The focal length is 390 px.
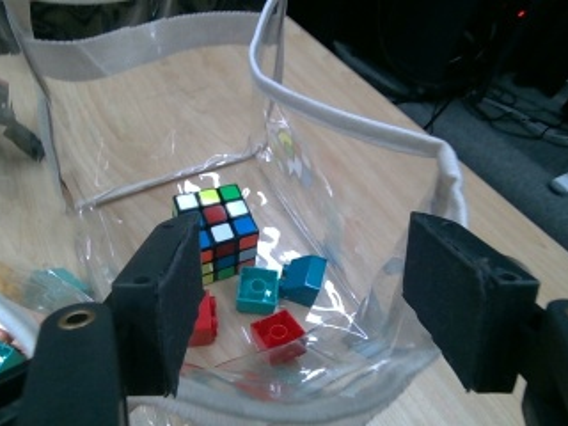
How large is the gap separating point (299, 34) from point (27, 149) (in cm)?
43.6

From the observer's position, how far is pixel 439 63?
5.114 ft

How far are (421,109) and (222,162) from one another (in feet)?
4.888

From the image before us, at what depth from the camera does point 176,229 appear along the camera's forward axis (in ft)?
0.295

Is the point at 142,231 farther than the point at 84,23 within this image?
Yes

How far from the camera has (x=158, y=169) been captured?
1.312 feet

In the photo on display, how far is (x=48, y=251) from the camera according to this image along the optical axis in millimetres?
322

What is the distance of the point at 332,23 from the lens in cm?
158.4

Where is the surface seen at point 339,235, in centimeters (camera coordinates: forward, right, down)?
(38.0, 5.4, 2.2)

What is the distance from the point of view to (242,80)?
1.716 ft

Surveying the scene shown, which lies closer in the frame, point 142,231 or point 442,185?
point 442,185

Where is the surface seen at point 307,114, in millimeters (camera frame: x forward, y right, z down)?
(177, 11, -45)

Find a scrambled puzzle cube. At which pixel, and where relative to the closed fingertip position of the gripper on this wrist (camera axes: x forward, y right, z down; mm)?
(217, 231), offset (178, -56, 7)

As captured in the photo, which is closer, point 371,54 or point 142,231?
point 142,231

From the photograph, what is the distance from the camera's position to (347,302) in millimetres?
335

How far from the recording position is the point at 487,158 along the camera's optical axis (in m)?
1.535

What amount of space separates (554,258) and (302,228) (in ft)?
0.866

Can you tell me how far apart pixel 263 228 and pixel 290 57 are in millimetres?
320
